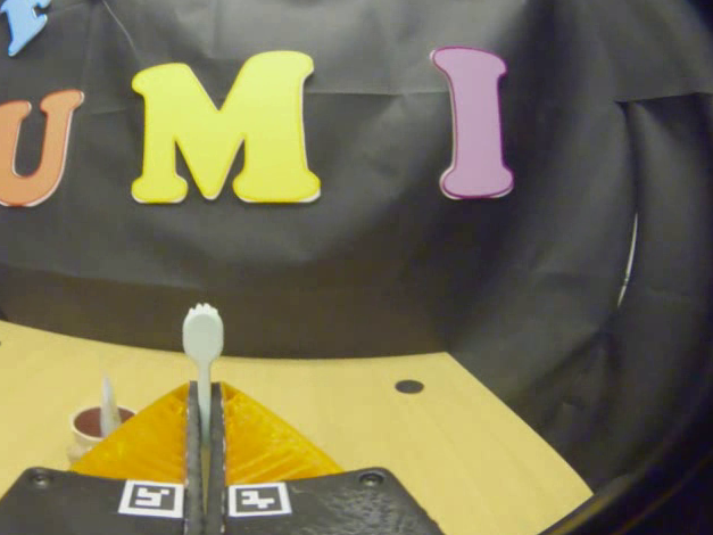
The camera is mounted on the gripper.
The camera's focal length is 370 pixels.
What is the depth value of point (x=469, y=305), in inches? 29.8 in
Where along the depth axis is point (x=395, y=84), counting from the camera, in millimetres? 595 mm
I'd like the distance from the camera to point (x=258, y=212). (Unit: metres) 0.631 m
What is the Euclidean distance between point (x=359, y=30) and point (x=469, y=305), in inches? 25.8 in
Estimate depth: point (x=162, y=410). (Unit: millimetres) 113 mm
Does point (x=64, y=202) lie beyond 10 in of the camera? yes
